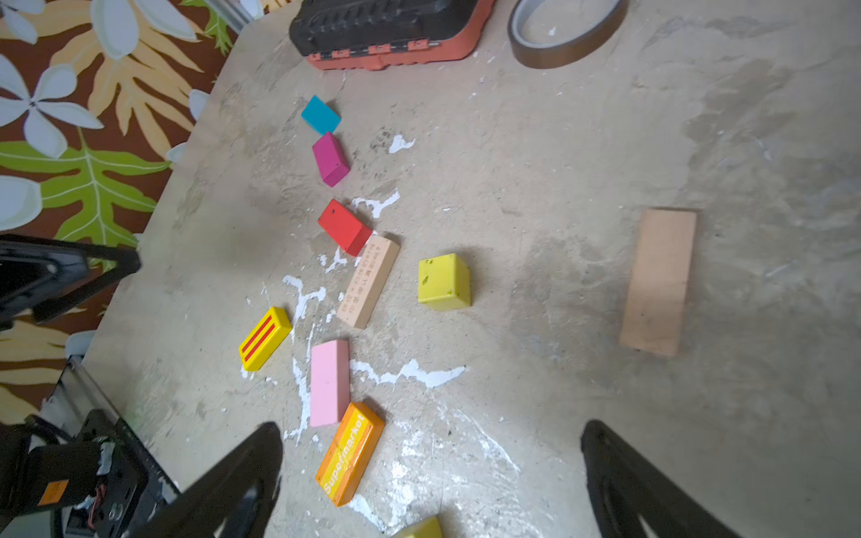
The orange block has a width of 1.2 in.
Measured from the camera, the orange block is 8.5 in away.
